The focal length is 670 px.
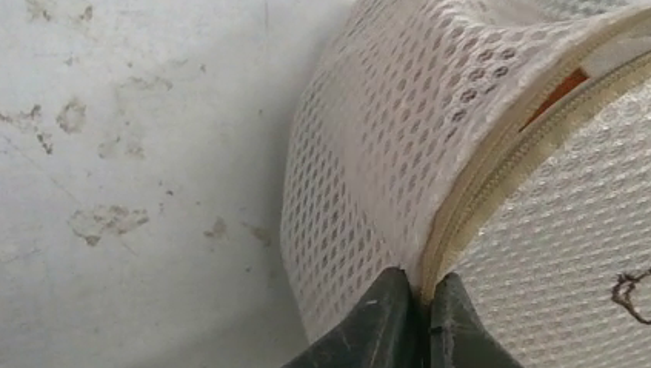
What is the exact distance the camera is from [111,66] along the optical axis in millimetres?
219

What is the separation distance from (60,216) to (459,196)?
12.6 cm

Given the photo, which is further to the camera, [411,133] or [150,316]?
[150,316]

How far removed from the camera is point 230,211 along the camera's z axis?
236mm

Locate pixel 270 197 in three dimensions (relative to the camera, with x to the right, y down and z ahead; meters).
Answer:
(-0.019, 0.005, 0.246)

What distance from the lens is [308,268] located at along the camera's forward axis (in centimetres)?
18.3

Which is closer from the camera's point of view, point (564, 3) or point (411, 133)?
point (411, 133)

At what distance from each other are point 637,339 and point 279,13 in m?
0.17

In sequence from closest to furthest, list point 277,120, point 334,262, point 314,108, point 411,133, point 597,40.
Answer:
point 597,40 < point 411,133 < point 334,262 < point 314,108 < point 277,120

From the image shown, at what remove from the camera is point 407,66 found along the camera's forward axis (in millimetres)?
153

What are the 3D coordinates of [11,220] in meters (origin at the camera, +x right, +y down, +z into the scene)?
(-0.083, 0.010, 0.196)

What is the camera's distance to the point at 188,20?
0.780 feet

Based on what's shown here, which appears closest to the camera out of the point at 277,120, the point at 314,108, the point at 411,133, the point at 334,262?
the point at 411,133

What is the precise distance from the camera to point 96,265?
8.12 inches

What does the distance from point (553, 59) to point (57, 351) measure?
15.5cm

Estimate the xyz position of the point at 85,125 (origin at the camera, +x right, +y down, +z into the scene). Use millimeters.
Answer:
(-69, -17, 212)

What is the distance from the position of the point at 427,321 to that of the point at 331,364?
41mm

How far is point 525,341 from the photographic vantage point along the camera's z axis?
0.15m

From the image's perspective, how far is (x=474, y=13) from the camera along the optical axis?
0.16 m

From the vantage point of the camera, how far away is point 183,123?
230mm

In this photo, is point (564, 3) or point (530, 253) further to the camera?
point (564, 3)

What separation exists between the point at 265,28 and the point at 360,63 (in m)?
0.09

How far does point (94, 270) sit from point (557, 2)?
152 mm
